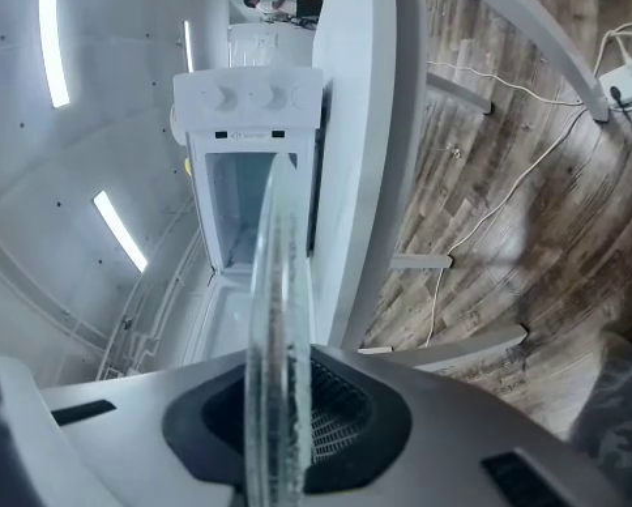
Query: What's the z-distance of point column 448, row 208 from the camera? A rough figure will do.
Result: approx. 88 cm
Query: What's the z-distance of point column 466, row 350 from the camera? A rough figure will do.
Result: approx. 42 cm
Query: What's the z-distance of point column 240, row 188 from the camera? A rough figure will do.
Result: approx. 59 cm
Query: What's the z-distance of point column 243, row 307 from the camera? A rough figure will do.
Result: approx. 41 cm
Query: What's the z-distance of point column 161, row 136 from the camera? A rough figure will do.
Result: approx. 301 cm
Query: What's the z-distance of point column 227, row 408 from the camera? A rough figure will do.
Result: approx. 6 cm
